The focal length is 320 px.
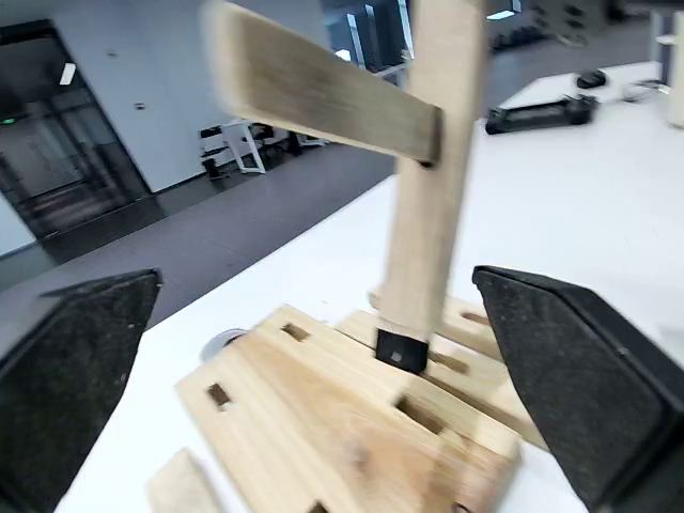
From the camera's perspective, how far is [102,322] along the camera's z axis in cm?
7.1

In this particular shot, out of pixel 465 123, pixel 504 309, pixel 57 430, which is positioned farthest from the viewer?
pixel 465 123

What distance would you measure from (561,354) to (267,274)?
0.48 meters

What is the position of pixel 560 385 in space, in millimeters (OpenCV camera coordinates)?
(44, 23, 64)

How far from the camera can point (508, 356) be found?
81 millimetres

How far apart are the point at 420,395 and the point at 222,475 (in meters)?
0.15

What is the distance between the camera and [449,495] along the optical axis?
16.2cm

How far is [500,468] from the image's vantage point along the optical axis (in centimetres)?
17.3

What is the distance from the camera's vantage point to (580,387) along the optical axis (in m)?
0.06

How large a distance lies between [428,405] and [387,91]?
0.602 ft

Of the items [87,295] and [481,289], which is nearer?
[87,295]

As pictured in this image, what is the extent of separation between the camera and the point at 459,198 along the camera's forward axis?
137mm

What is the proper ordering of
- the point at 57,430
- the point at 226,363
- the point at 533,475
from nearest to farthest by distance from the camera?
the point at 57,430, the point at 533,475, the point at 226,363

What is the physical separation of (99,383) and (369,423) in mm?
168

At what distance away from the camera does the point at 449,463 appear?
175mm

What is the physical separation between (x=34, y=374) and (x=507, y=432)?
213mm

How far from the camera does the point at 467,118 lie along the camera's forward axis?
0.426 feet

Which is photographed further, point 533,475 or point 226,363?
point 226,363

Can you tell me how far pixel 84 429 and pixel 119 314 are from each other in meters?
0.03

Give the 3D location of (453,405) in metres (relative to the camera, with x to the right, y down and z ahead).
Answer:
(0.074, 0.087, 0.204)

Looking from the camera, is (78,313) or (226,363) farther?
(226,363)

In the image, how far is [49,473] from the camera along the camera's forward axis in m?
0.05

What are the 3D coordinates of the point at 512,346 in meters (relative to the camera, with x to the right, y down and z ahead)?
(0.043, 0.019, 0.080)
